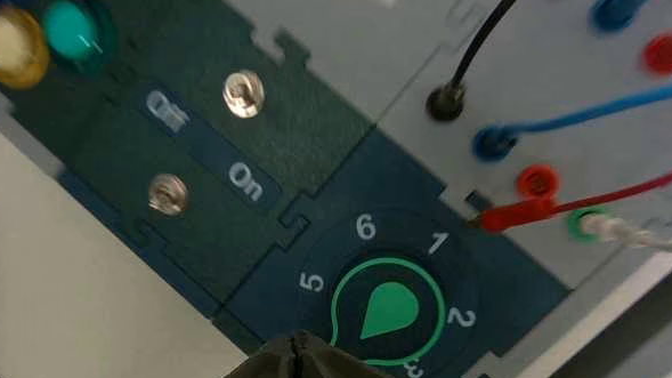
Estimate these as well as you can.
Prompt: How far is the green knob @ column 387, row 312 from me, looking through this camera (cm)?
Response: 18.3 cm

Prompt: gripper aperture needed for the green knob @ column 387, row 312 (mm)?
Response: 20 mm

